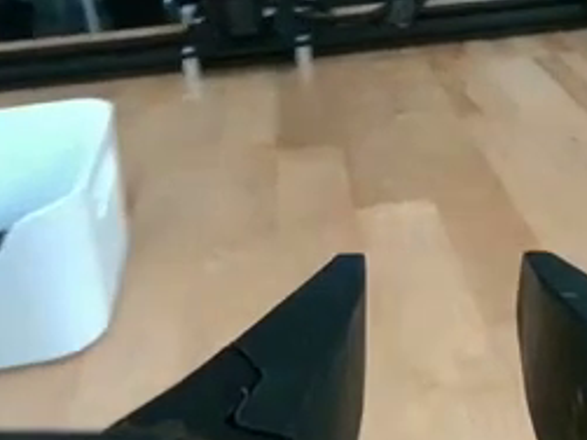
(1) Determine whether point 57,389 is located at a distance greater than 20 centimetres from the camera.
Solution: Yes.
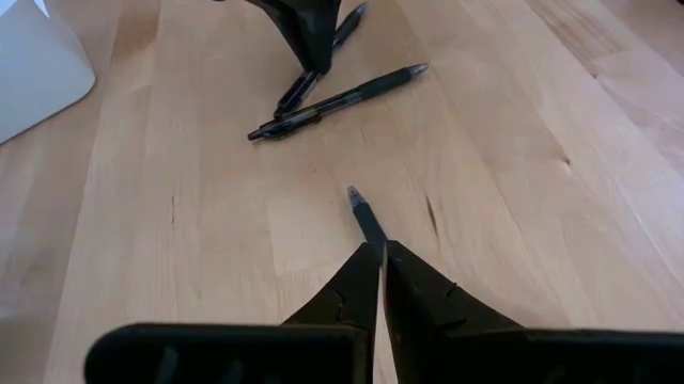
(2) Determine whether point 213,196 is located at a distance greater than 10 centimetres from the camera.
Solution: Yes.
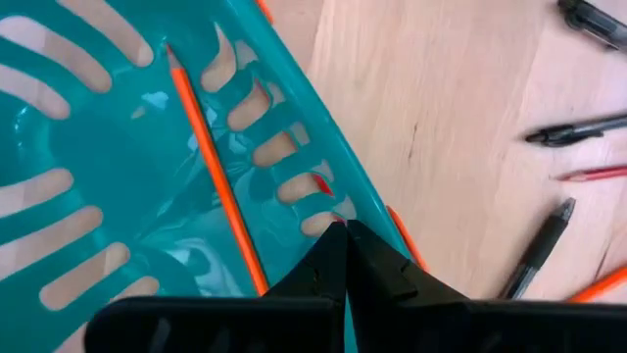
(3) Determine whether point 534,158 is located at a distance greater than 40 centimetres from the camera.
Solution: No.
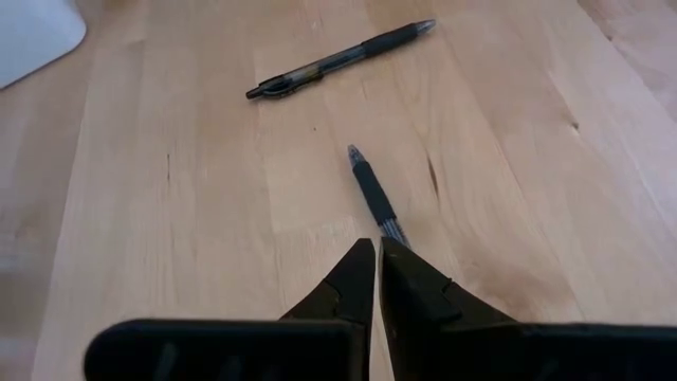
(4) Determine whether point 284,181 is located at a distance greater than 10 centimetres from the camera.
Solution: Yes.
